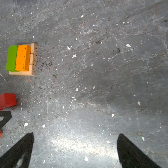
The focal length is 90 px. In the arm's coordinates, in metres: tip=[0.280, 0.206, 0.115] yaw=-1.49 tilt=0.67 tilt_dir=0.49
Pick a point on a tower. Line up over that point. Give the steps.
Tower: at (22, 59)
Where the gripper would land: (89, 117)
Gap right in the picture ≈ -0.152 m
Gap up in the picture ≈ 0.122 m
Picture right, in the arm's axes = (cos(yaw), sin(yaw)) = (cos(-1.49), sin(-1.49)) = (0.081, -0.997)
Picture up, in the arm's axes = (-sin(yaw), cos(yaw)) = (0.997, 0.081)
Move = gap right · picture right + gap up · picture up = -0.152 · (0.081, -0.997) + 0.122 · (0.997, 0.081) = (0.109, 0.161) m
Target = tip + move = (0.280, 0.206) + (0.109, 0.161) = (0.389, 0.367) m
Distance to move = √(0.109² + 0.161²) = 0.194 m
Already lined up (within 0.02 m)? 0.194 ≥ 0.02, so no
